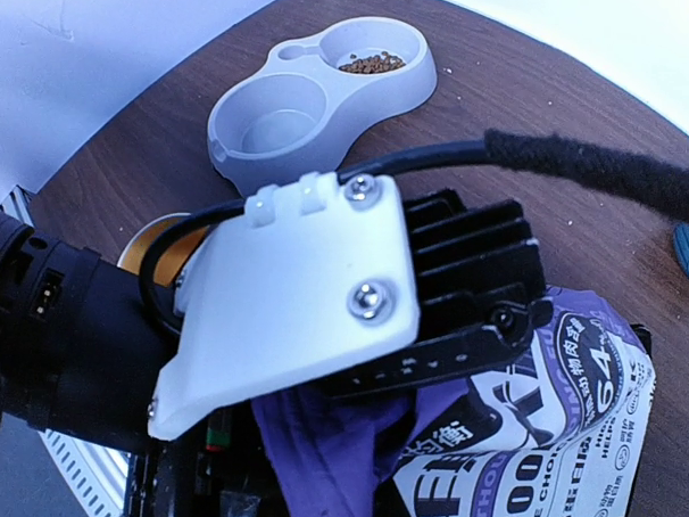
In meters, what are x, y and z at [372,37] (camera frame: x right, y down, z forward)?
(0.036, -0.292, 0.453)

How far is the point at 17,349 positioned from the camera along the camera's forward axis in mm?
68

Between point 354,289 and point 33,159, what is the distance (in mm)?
640

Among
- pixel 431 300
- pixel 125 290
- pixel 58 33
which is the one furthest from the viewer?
pixel 58 33

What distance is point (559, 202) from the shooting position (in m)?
0.358

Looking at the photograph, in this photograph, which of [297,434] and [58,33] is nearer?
[297,434]

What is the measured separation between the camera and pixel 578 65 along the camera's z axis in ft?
1.480

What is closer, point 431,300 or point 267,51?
point 431,300

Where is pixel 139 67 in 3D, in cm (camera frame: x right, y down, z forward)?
(-32.4, -30.0, 49.8)

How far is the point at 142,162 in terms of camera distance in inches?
17.20

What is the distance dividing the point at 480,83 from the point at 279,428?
1.596ft

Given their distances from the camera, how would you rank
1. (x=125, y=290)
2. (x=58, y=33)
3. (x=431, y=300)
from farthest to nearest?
(x=58, y=33)
(x=125, y=290)
(x=431, y=300)

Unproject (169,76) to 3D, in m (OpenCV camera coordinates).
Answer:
(-0.270, -0.280, 0.510)

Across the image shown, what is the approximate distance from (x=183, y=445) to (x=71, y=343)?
37mm

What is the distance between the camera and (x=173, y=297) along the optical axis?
0.106 m

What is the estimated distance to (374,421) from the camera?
74 millimetres

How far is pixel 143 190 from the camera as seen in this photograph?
1.366ft

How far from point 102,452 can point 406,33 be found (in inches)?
22.84

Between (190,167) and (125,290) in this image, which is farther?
(190,167)

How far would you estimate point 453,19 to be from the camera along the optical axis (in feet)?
1.668

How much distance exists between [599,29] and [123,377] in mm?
650

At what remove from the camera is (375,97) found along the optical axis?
39.2 centimetres

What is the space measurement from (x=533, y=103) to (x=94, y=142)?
609mm
